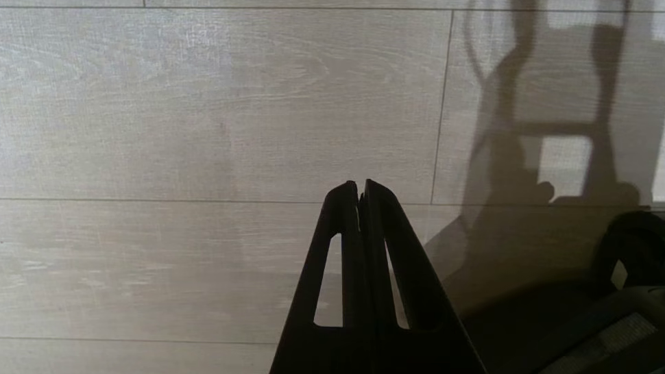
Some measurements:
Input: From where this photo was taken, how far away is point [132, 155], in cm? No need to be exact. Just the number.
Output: 47
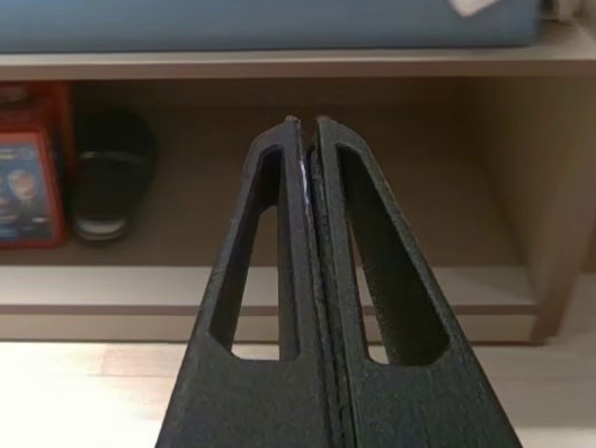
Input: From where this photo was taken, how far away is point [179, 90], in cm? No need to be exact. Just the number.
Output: 126
